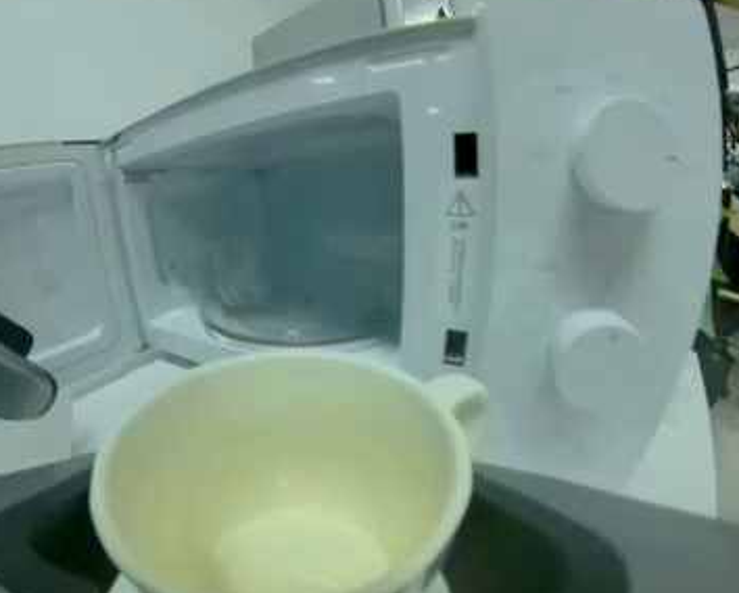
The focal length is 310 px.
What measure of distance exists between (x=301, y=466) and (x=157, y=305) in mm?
305

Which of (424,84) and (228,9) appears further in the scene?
(228,9)

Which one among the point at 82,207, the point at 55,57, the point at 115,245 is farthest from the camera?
the point at 55,57

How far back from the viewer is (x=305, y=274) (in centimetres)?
45.9

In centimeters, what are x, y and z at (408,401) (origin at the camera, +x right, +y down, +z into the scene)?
(1.1, 2.7, 8.2)

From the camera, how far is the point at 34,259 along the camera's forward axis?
18.0 cm

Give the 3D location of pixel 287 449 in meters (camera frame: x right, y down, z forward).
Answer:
(-0.025, 0.050, 0.093)

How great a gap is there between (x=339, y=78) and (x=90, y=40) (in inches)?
39.36

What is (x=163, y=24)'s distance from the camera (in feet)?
2.116

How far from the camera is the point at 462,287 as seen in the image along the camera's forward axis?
0.565 ft

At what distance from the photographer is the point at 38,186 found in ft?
0.564

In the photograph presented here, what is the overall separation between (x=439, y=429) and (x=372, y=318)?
249 mm

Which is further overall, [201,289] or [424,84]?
[201,289]

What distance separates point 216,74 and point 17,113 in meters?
0.616

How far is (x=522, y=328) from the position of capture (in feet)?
0.446

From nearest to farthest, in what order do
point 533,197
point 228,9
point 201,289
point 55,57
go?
point 533,197 → point 201,289 → point 55,57 → point 228,9

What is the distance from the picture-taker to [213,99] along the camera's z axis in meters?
0.182

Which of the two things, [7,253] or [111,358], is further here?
[111,358]

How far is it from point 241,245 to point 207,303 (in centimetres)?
9.4

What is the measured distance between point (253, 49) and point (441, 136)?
1070 mm

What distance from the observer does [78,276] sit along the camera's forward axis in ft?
0.725

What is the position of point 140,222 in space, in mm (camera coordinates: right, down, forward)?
(-236, -81, 269)

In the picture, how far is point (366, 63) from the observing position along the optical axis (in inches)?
5.90
